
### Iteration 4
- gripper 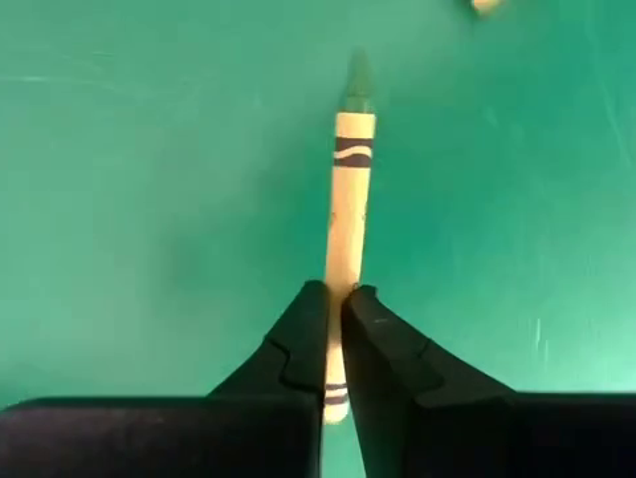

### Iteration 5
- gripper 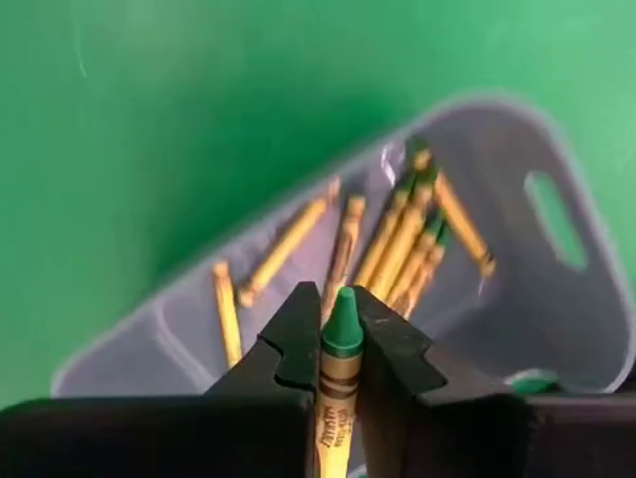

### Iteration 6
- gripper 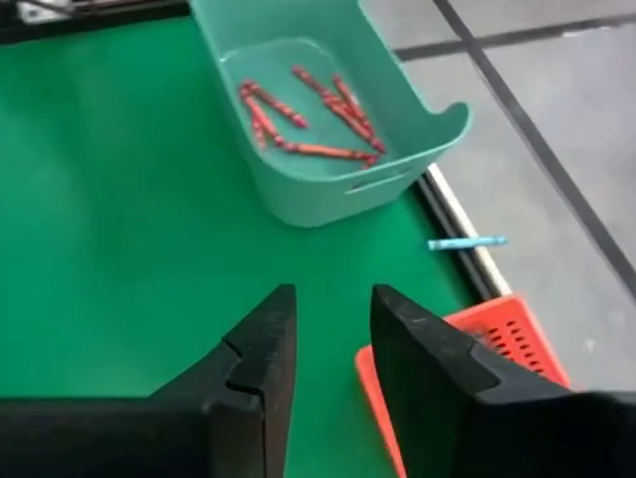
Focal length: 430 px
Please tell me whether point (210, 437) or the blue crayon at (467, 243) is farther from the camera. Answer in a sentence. Comparing the blue crayon at (467, 243) and point (210, 437), the more distant object is the blue crayon at (467, 243).
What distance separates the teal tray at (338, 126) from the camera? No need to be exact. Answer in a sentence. Looking through the camera, the teal tray at (338, 126) is about 0.47 m away.
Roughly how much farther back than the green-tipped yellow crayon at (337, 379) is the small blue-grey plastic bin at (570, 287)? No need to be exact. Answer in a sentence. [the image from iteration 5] How much farther the small blue-grey plastic bin at (570, 287) is than the green-tipped yellow crayon at (337, 379) from the camera: 0.10 m.
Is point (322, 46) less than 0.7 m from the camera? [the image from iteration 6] Yes
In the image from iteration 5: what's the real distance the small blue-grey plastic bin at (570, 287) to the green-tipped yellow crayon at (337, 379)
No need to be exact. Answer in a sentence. The 3D distance between the small blue-grey plastic bin at (570, 287) and the green-tipped yellow crayon at (337, 379) comes to 0.14 m.
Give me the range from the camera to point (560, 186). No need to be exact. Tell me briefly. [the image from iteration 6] Point (560, 186) is at a depth of 1.59 m.
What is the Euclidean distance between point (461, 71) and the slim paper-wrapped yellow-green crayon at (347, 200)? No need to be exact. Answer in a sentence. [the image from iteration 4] Measured in 3D, the distance from point (461, 71) to the slim paper-wrapped yellow-green crayon at (347, 200) is 0.06 m.
